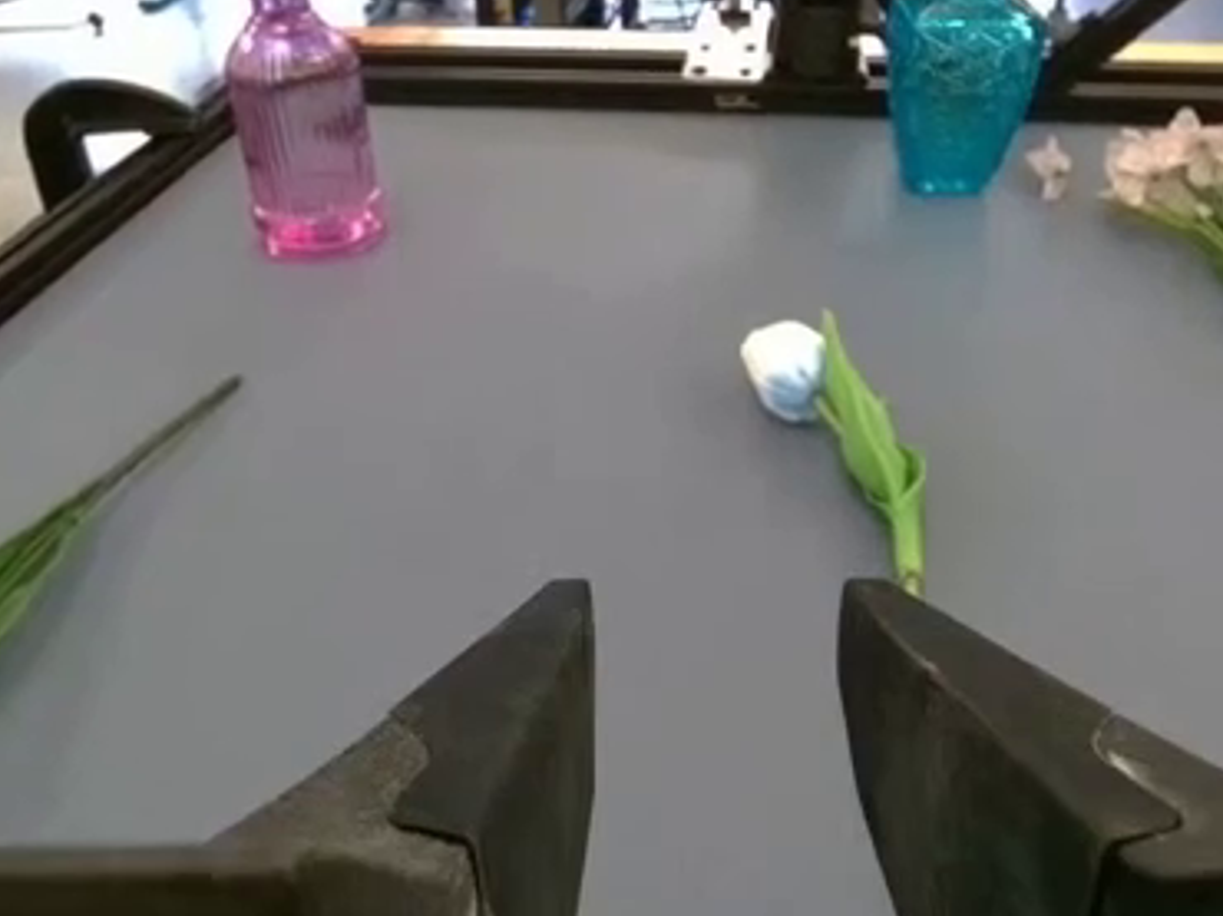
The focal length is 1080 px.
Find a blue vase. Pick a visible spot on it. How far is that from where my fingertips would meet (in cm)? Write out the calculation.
Where the fingertips would meet: at (718, 634), depth ~ 11.0 cm
Blue vase: at (963, 28), depth ~ 51.6 cm
Forward = object depth - fingertip depth = 51.6 - 11.0 = 40.6 cm
Right of the fingertips ~ 15.7 cm
Down from the fingertips ~ -22.2 cm
Total distance = sqrt(forward**2 + right**2 + down**2) = sqrt(40.6**2 + 15.7**2 + (-22.2)**2) = 48.9 cm
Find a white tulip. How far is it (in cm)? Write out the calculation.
Pixel: (781, 352)
Opposite edges: (783, 322), (783, 418)
Size in pixels = 418 - 322 = 96 px
True size ~ 3.7 cm
Distance = focal length * true size / size in pixels = 1080 * 3.7 / 96 = 41.6 cm
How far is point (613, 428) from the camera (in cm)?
40.4
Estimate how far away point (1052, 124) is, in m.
0.652
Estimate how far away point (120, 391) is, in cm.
43.1
